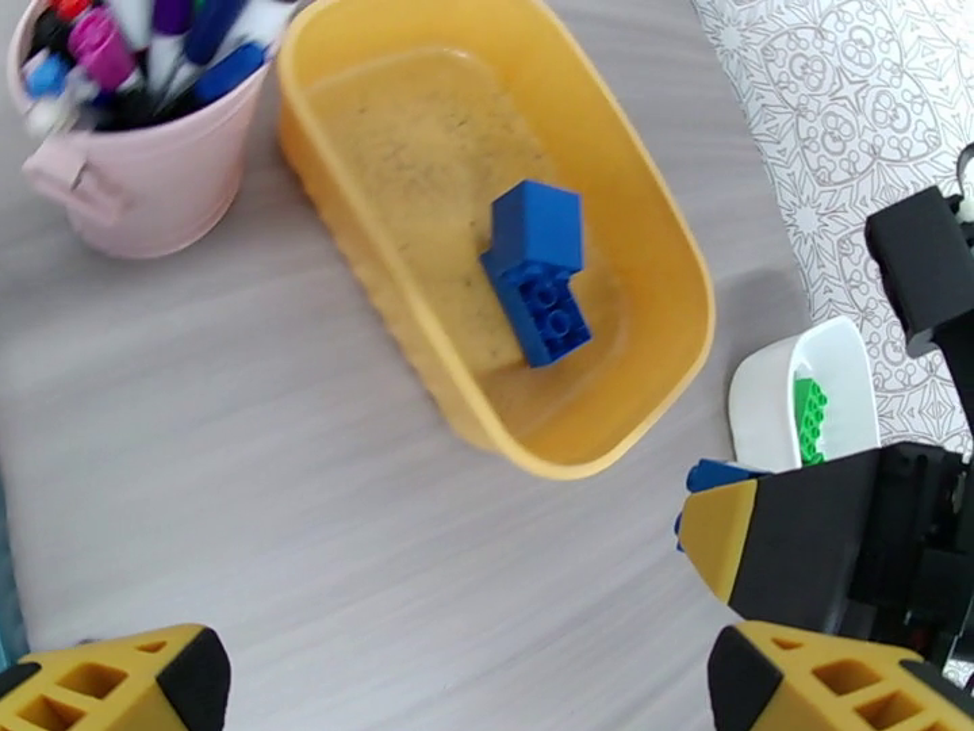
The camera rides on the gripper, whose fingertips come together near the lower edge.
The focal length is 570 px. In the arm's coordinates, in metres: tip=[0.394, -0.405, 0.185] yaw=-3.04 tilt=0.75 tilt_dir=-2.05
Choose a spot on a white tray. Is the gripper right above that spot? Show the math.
White tray: at (770, 393)
Where the gripper would land: (280, 552)
Offset right in the picture ~ 0.288 m
Offset up in the picture ~ 0.083 m
Picture right, in the arm's axes = (cos(yaw), sin(yaw)) = (cos(-3.04), sin(-3.04)) = (-0.995, -0.101)
Picture up, in the arm's axes = (-sin(yaw), cos(yaw)) = (0.101, -0.995)
Move = offset right * picture right + offset up * picture up = 0.288 * (-0.995, -0.101) + 0.083 * (0.101, -0.995) = (-0.278, -0.112) m
Goal = tip + move = (0.394, -0.405) + (-0.278, -0.112) = (0.116, -0.517) m
Length of the move = sqrt((-0.278)**2 + (-0.112)**2) = 0.300 m
Lined up (within 0.02 m)? 0.300 >= 0.02, so no
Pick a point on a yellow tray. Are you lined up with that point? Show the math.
Yellow tray: at (650, 393)
Where the gripper would land: (280, 552)
Offset right in the picture ~ 0.166 m
Offset up in the picture ~ 0.075 m
Picture right, in the arm's axes = (cos(yaw), sin(yaw)) = (cos(-3.04), sin(-3.04)) = (-0.995, -0.101)
Picture up, in the arm's axes = (-sin(yaw), cos(yaw)) = (0.101, -0.995)
Move = offset right * picture right + offset up * picture up = 0.166 * (-0.995, -0.101) + 0.075 * (0.101, -0.995) = (-0.158, -0.091) m
Goal = tip + move = (0.394, -0.405) + (-0.158, -0.091) = (0.236, -0.496) m
Length of the move = sqrt((-0.158)**2 + (-0.091)**2) = 0.182 m
Lined up (within 0.02 m)? 0.182 >= 0.02, so no
